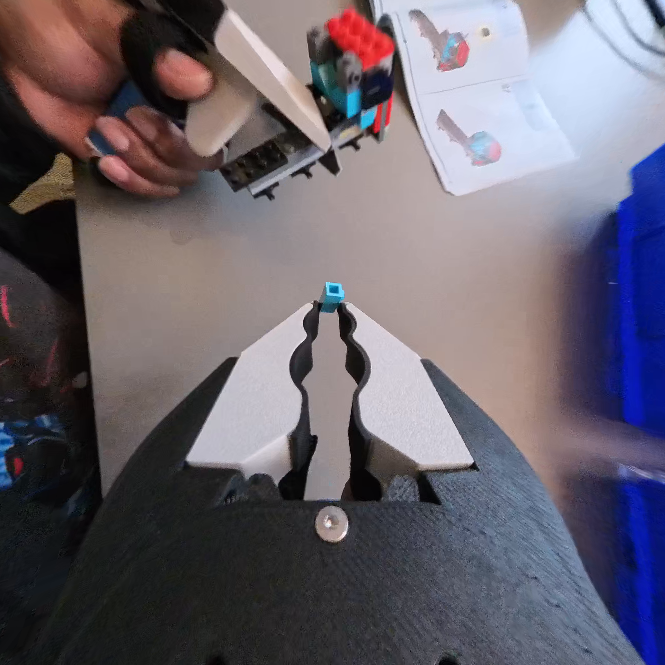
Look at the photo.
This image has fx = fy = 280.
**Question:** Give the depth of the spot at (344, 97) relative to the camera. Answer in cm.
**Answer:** approx. 12.7 centimetres

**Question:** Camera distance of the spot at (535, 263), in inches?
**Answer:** approx. 9.1 inches

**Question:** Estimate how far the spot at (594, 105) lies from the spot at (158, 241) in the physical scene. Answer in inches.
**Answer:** approx. 16.4 inches

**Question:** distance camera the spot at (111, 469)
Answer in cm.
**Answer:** approx. 17.9 centimetres

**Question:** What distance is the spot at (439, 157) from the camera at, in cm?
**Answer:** approx. 24.4 centimetres

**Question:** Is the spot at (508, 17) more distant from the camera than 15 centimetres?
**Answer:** yes

